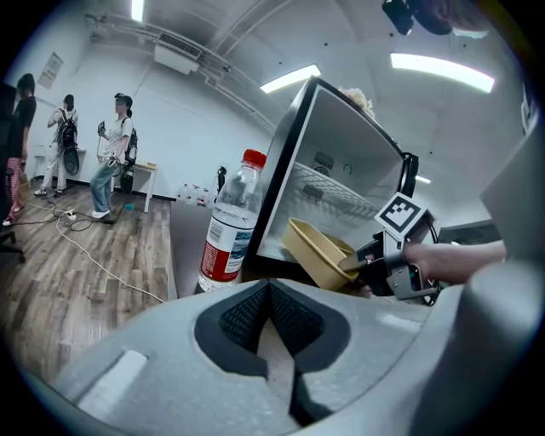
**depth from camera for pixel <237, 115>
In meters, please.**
2.645 m

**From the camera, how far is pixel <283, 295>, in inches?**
3.3 in

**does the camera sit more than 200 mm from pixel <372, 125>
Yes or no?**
Yes

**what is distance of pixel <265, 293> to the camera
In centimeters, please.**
9.5 cm

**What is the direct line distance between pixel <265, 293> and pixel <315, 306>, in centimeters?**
4.5 cm

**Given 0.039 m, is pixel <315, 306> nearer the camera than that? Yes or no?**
No

